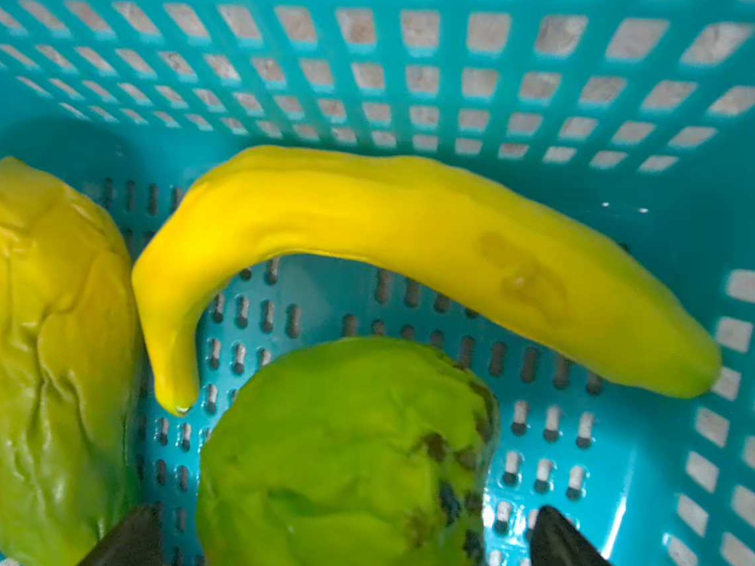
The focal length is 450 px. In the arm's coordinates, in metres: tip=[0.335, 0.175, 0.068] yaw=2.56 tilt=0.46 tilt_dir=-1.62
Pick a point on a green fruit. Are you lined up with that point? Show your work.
Green fruit: pixel (346, 453)
Spot straight below the gripper: (347, 523)
Gap right in the image ≈ 0.001 m
Gap up in the image ≈ 0.017 m
Image right, in the arm's axes = (cos(yaw), sin(yaw)) = (cos(2.56), sin(2.56)) = (-0.836, 0.549)
Image up, in the arm's axes = (-sin(yaw), cos(yaw)) = (-0.549, -0.836)
Move = gap right × image right + gap up × image up = 0.001 × (-0.836, 0.549) + 0.017 × (-0.549, -0.836) = (-0.010, -0.014) m
New position = tip + move = (0.335, 0.175) + (-0.010, -0.014) = (0.325, 0.161) m
Distance to move = √((-0.010)² + (-0.014)²) = 0.017 m
Lined up (within 0.02 m)? 0.017 < 0.02, so yes
